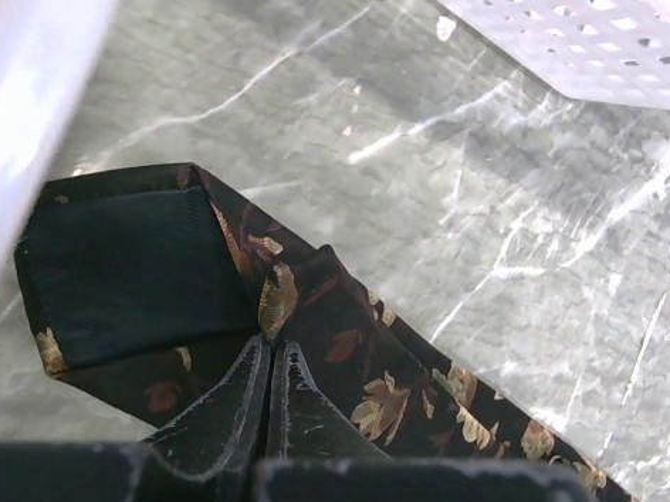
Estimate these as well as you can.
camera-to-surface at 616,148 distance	275 millimetres.
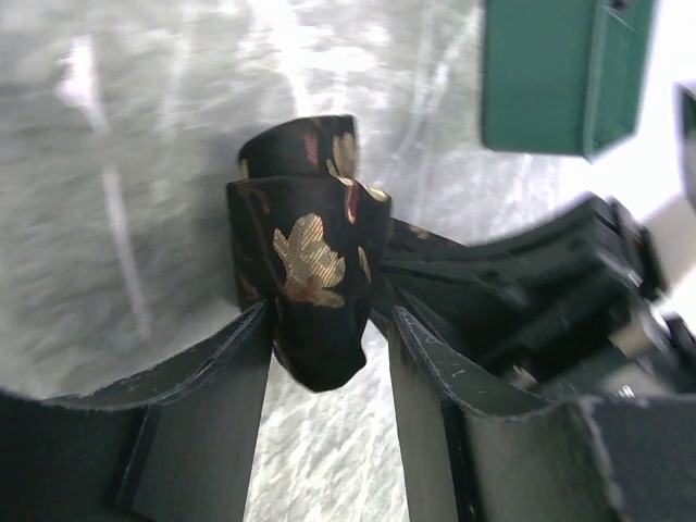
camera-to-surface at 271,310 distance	144 millimetres.
